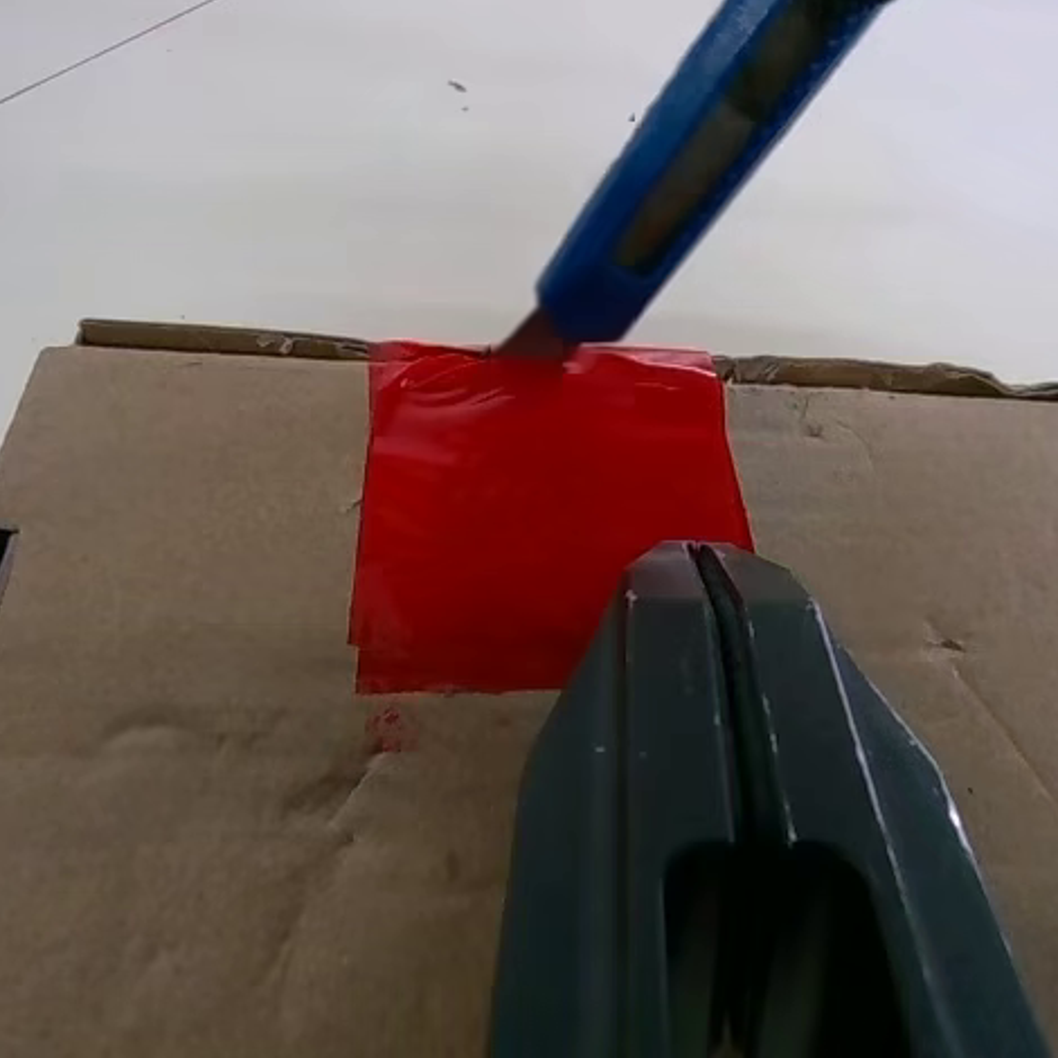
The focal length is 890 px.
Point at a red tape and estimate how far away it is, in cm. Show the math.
Position in the image: (523, 478)
Opposite edges: (363, 517), (748, 527)
Span in the image = √((748 − 363)² + (527 − 517)²) = 385 px
Real span ≈ 4.6 cm
Distance from the camera = focal length × real span / span in the image = 890 × 4.6 / 385 = 10.6 cm
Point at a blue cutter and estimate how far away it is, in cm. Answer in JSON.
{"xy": [782, 32], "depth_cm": 8.7}
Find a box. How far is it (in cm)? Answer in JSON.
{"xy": [172, 856], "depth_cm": 7.8}
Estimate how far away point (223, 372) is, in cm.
11.3
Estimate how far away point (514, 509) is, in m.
0.107
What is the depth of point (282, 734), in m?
0.086
